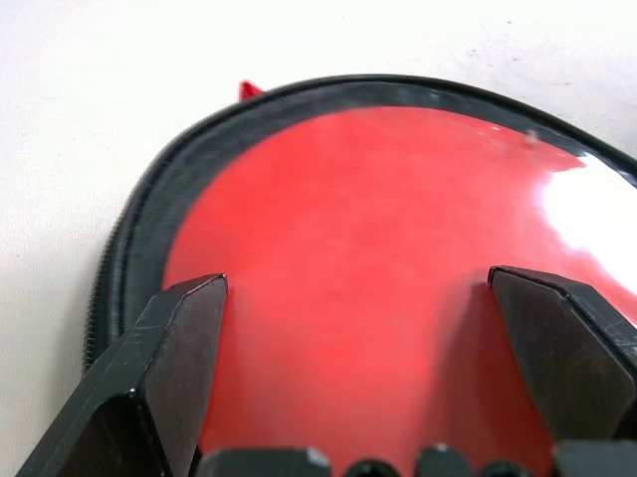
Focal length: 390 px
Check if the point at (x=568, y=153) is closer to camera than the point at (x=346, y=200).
no

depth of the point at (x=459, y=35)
22.8 cm

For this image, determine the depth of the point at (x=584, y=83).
20.7 cm

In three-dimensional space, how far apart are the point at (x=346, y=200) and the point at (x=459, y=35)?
16.9 cm

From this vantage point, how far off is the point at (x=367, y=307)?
10.4 cm

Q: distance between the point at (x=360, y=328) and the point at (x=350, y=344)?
0.5 cm

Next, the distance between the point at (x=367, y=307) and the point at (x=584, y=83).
19.5 cm

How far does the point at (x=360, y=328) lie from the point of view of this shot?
10.1 cm

